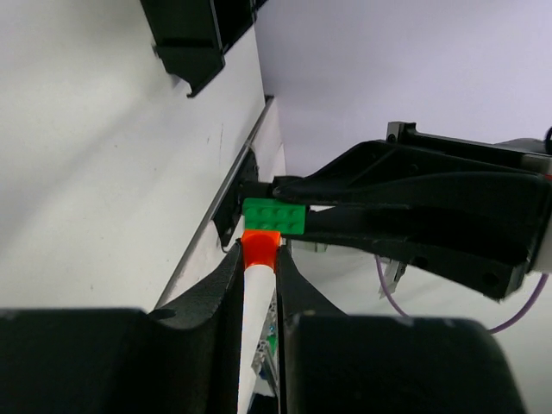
Taking the spot at pixel column 397, row 204 as the reference, the spot at pixel column 199, row 59 is farther away by 0.190 m.
In camera coordinates, the green brick at column 274, row 216 has a depth of 0.177 m.
Of the spot at pixel column 473, row 262 and the spot at pixel column 150, row 239, nearest the camera position is the spot at pixel column 473, row 262.
